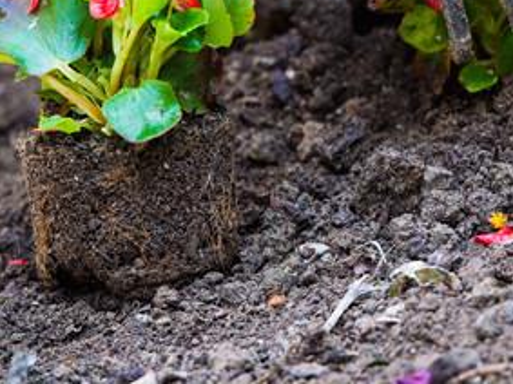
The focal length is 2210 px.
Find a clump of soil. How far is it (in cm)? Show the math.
Position in the image: (131, 205)
Opposite edges: (29, 214), (234, 198)
Apparent span = √((234 - 29)² + (214 - 198)²) = 206 px
Actual span ≈ 9.1 cm
Distance from the camera = focal length · actual span / apparent span = 2210 · 9.1 / 206 = 97.6 cm
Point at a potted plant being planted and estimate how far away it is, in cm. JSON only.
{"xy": [116, 48], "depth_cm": 95.2}
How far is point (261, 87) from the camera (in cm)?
114.3
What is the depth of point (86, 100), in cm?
96.0
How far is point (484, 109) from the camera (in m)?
1.058
